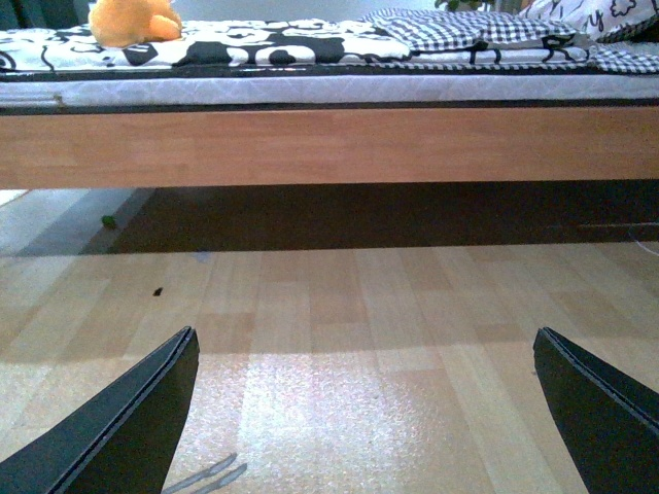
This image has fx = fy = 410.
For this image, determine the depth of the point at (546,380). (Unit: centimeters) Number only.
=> 9.6
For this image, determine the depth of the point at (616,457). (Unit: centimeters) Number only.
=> 7.7
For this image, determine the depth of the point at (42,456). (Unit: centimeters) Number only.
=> 6.3
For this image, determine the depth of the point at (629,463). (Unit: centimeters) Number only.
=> 7.4
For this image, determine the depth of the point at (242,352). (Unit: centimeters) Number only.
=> 85.5
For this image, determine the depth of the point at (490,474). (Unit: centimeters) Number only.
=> 60.8
